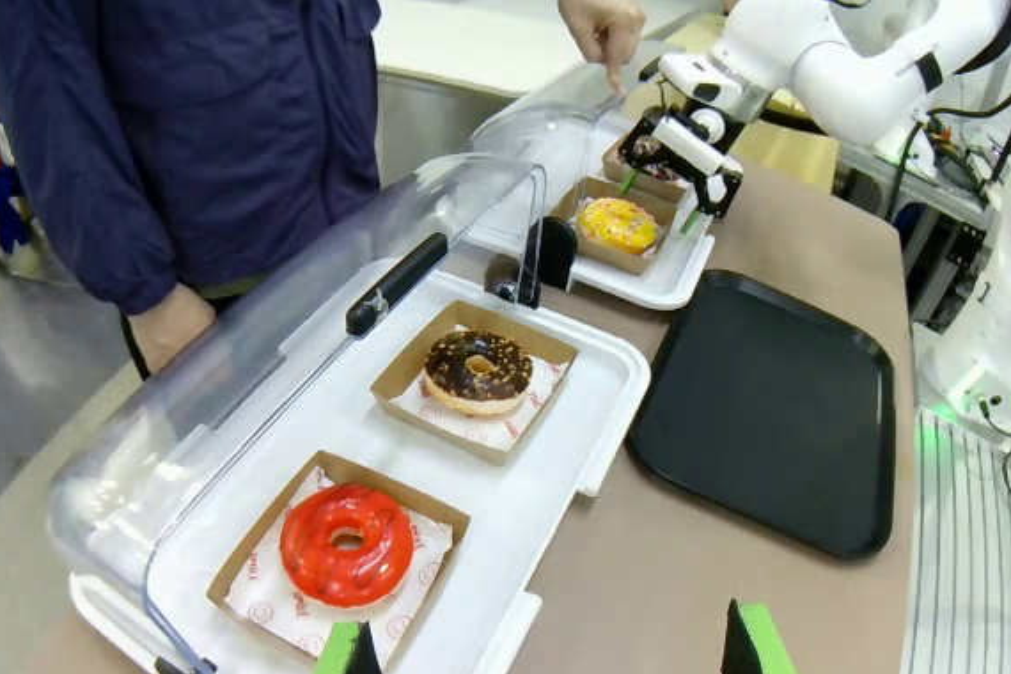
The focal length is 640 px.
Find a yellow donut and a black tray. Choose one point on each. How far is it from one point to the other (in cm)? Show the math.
Yellow donut: pixel (611, 220), depth ~ 72.5 cm
Black tray: pixel (768, 414), depth ~ 59.9 cm
Offset in the image plane ~ 26.8 cm
Depth offset = 72.5 - 59.9 = 12.6 cm
Straight-line distance = sqrt(offset in the image plane**2 + depth offset**2) = sqrt(26.8**2 + 12.6**2) = 29.6 cm
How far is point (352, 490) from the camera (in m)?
0.448
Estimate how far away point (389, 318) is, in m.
0.612
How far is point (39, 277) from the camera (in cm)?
197.7
